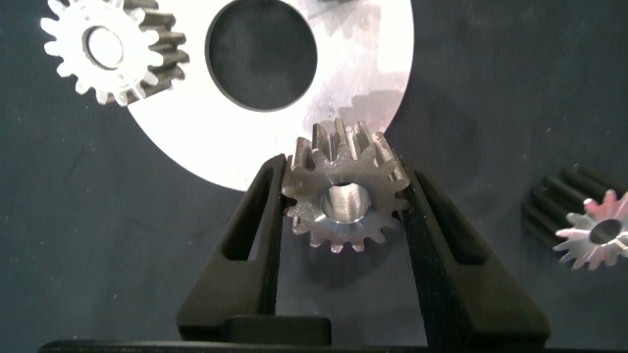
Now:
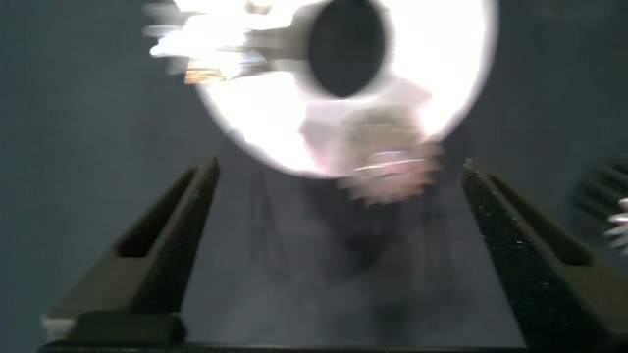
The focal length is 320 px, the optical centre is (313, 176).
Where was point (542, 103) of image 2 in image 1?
[482, 113]
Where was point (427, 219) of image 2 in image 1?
hidden
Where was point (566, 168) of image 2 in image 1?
[513, 179]
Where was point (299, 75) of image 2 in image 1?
[220, 92]
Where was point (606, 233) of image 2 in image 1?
[556, 248]
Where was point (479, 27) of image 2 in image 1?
[405, 37]
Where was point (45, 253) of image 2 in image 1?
out of view
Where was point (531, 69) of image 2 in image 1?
[467, 78]
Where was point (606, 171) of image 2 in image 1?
[553, 182]
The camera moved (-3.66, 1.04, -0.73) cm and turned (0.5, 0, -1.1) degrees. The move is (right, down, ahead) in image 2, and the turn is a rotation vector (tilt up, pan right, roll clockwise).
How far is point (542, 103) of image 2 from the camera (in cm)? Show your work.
Match in image 1: (482, 113)
Lens distortion: small
Corrected for the turn = (482, 113) rotated by (-0.5, 0, 1.1) degrees = (483, 119)
Disparity in x = 483 - 542 = -59 px
Pixels from centre = 483 - 313 = 170 px
Depth = (focal length * move right - pixels from centre * move ahead) / disparity = (320 * (-3.66) - 170 * (-0.73)) / (-59) = (-1171.2 - (-124.1)) / (-59) = -1047.1 / (-59) = 17.7 cm
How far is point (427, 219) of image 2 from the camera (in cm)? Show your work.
Match in image 1: hidden, so can't triangulate
Estimated depth ≈ 19.9 cm
